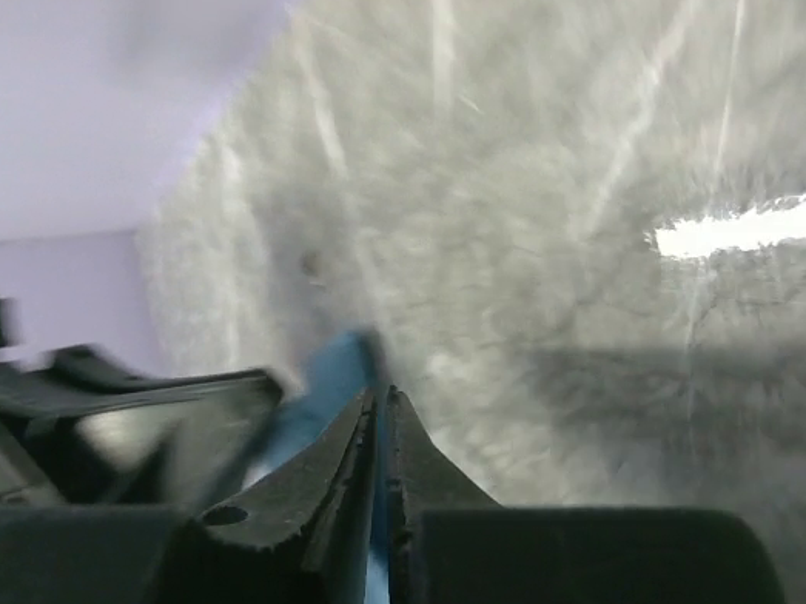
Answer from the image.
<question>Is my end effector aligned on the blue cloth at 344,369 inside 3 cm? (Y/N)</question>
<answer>N.</answer>
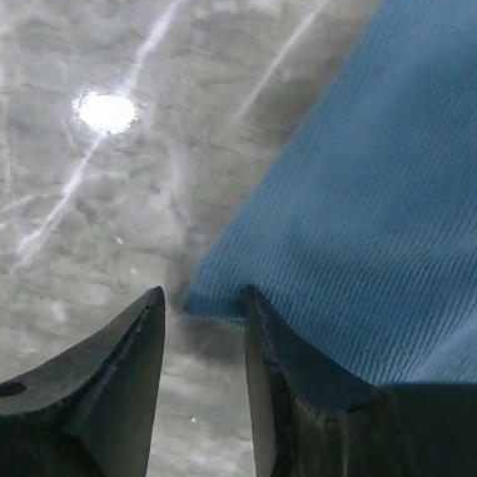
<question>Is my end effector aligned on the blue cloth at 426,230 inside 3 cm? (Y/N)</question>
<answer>N.</answer>
